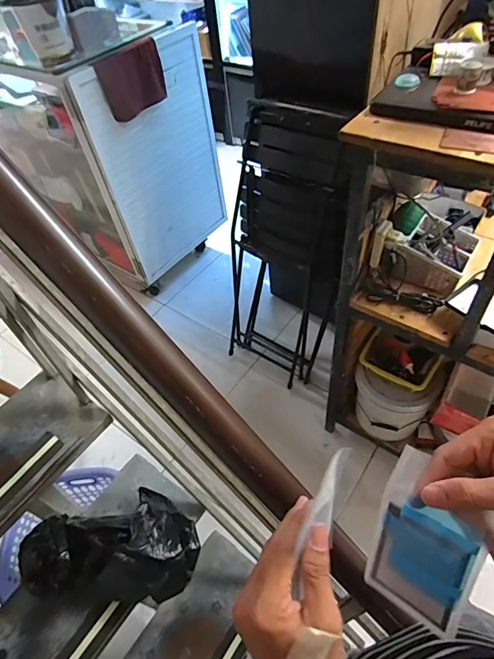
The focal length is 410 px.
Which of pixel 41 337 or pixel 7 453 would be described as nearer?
pixel 41 337

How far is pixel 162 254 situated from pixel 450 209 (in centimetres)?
118.1

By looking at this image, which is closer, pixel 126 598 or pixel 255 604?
pixel 255 604

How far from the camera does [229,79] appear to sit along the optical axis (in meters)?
2.431

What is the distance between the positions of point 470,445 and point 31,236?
1.225 feet

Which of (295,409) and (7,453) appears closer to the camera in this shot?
(7,453)

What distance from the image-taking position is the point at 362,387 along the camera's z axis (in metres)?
1.193

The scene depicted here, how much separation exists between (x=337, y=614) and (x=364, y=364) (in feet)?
3.056

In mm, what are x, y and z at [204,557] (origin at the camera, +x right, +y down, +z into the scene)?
(-99, 530, 944)

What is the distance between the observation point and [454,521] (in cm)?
30.9

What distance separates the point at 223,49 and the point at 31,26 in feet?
4.769

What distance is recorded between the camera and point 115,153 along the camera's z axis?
4.651 feet

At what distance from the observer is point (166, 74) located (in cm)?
144.1

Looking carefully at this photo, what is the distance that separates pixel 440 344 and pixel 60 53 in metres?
1.318

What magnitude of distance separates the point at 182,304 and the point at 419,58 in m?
1.526

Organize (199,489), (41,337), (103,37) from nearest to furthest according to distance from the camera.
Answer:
(41,337) < (199,489) < (103,37)

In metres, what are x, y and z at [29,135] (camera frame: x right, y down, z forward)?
(-0.846, -0.754, 1.578)

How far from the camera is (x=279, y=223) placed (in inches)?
51.94

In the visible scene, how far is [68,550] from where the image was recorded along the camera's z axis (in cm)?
68.7

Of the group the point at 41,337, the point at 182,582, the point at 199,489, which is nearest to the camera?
the point at 41,337

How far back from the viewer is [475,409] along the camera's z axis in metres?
1.055

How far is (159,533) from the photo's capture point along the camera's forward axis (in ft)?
2.355

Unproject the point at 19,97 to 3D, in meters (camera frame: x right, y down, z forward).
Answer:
(-0.867, -0.882, 1.546)
